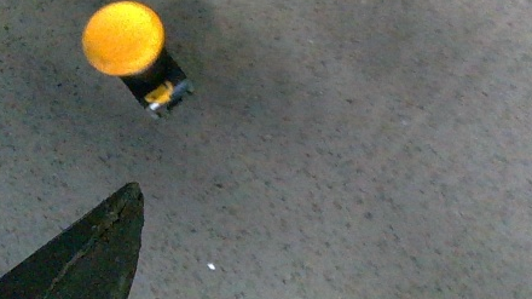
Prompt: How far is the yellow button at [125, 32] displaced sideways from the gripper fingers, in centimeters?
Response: left 9.1

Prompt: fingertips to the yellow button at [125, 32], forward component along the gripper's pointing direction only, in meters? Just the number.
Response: 0.129

